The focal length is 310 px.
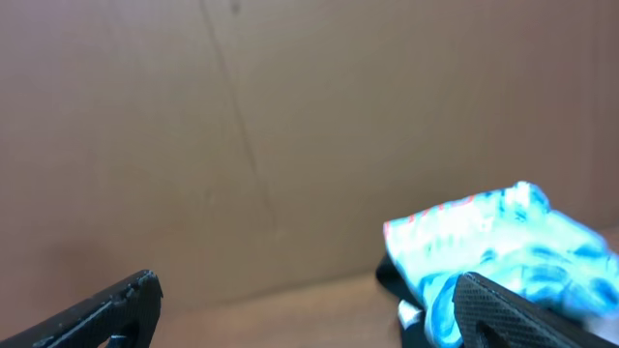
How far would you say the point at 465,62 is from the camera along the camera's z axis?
0.519 meters

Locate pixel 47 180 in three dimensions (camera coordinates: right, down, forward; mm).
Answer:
(-486, 14, 584)

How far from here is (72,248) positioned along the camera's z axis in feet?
2.083

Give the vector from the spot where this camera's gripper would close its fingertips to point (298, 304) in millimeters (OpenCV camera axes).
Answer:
(-16, 222, 513)

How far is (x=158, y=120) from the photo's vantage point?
0.548m

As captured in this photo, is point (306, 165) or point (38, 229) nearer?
point (306, 165)

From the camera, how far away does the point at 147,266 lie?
2.129ft

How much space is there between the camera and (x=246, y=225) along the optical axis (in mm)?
617

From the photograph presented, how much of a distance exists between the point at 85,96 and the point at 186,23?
8.55 inches

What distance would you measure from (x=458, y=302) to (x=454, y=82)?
20.44 inches

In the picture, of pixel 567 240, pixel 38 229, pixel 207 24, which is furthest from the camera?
pixel 38 229

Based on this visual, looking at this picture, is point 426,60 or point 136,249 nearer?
point 426,60

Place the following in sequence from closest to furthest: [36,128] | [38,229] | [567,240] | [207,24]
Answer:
[567,240] < [207,24] < [36,128] < [38,229]

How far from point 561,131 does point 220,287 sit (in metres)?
0.722

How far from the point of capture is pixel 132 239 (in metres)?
0.627

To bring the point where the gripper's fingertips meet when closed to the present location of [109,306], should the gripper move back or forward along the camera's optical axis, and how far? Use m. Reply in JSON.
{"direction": "back", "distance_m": 0.023}

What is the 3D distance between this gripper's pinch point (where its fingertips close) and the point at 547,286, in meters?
0.342

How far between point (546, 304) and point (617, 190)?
1.449ft

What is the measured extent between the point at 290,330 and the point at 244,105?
39.9cm

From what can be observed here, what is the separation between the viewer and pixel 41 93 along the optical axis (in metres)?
0.528

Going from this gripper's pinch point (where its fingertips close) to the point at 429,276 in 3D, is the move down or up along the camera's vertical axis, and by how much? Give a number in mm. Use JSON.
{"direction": "down", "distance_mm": 90}

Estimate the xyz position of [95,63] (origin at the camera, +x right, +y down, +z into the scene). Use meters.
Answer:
(-0.349, -0.181, 0.513)

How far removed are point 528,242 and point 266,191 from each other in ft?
1.343

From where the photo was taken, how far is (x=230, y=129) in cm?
55.4

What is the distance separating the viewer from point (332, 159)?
1.881 ft

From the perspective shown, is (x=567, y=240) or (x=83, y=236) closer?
(x=567, y=240)

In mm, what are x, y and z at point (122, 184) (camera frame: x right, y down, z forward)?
(-347, 22, 588)
